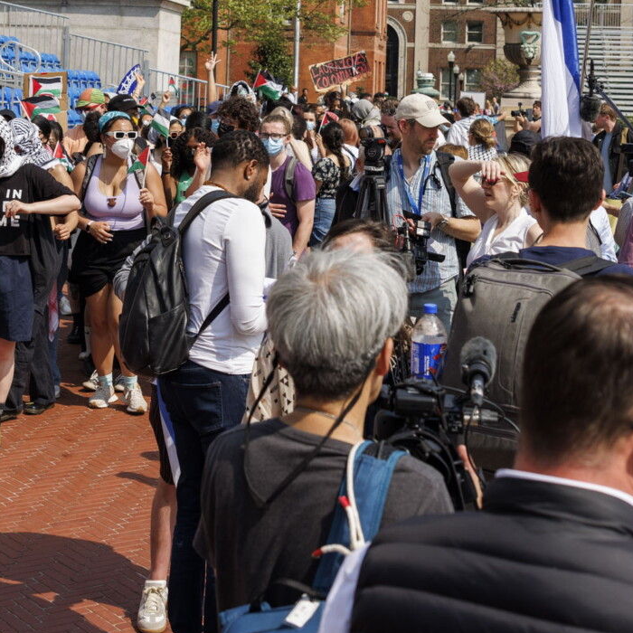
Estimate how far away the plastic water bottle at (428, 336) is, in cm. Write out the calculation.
Endpoints: (434, 303), (424, 379)
Real size ≈ 23.7 cm
Apparent size = sqrt((434 - 424)^2 + (379 - 303)^2) = 77 px
Focal length ≈ 1290 px
Distance = focal length * real size / apparent size = 1290 * 23.7 / 77 = 397.1 cm
